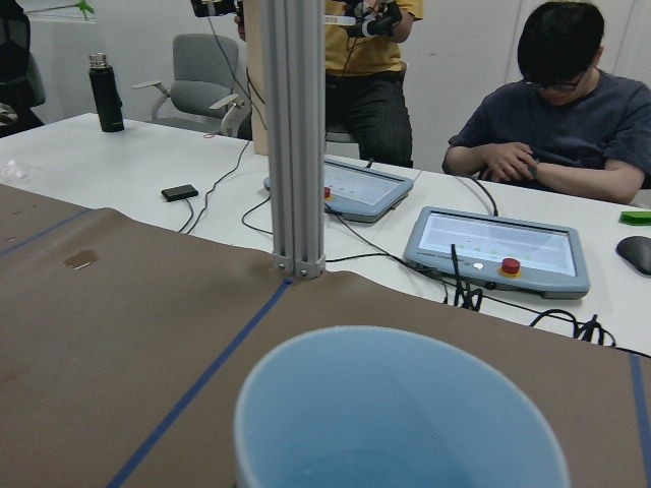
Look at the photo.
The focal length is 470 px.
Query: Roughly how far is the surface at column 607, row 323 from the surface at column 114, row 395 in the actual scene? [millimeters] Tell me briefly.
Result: ~688mm
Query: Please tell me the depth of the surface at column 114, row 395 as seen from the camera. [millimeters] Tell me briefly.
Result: Around 449mm.
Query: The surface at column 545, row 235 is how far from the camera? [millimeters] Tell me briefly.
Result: Somewhere near 885mm.
